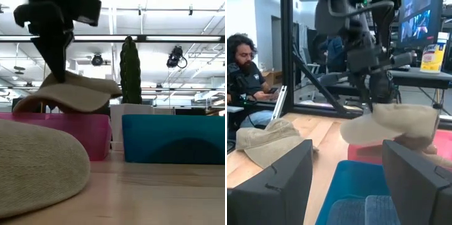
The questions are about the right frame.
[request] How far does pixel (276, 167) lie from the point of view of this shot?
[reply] 7.0 cm.
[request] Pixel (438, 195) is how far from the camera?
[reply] 6.2 cm.
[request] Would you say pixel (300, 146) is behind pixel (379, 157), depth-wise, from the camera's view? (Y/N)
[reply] N.
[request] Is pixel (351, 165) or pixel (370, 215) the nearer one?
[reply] Pixel (370, 215).
